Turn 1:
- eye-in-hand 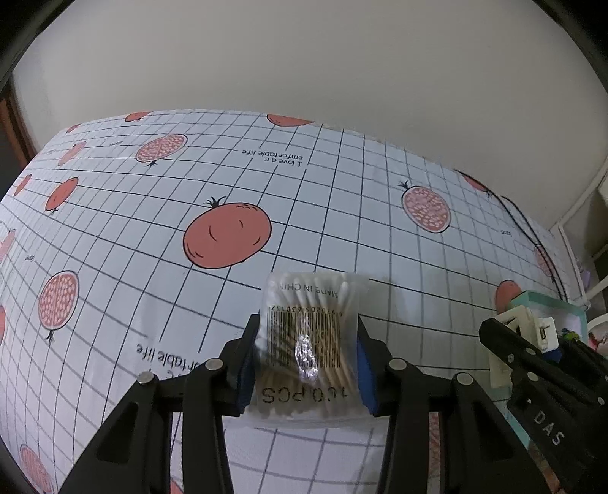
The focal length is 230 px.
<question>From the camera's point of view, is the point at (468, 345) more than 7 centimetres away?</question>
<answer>Yes</answer>
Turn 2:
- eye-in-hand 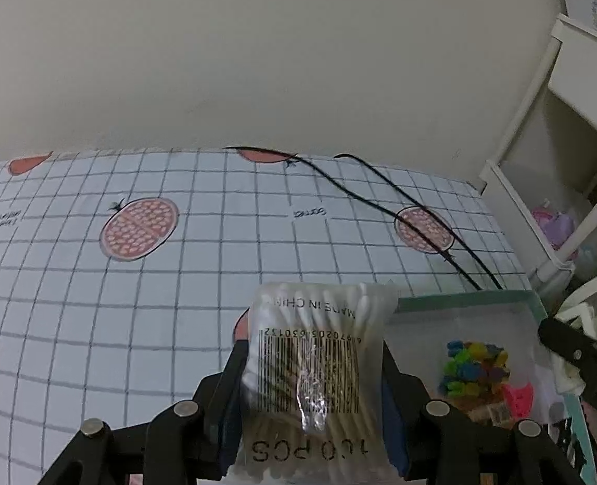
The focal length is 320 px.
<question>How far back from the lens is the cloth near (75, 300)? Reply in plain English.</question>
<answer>Approximately 18.4 centimetres.</answer>
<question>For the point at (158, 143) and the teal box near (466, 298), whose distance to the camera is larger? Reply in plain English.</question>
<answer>The point at (158, 143), by depth.</answer>
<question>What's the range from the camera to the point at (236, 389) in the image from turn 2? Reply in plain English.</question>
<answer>8.4 centimetres, roughly.</answer>
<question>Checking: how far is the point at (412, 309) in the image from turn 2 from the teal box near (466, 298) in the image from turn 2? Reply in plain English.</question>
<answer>Approximately 4.7 centimetres.</answer>
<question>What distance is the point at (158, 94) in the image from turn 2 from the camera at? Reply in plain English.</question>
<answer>It's about 33.0 centimetres away.</answer>
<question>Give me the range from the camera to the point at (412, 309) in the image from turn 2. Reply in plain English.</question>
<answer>Close to 20.3 centimetres.</answer>
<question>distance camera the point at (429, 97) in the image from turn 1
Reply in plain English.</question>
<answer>The depth is 24.5 centimetres.</answer>
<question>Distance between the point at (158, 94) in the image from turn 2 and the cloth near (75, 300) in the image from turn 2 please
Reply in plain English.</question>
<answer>It comes to 26.2 centimetres.</answer>
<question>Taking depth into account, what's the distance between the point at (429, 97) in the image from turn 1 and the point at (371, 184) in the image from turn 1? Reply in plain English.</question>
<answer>Estimated: 20.3 centimetres.</answer>
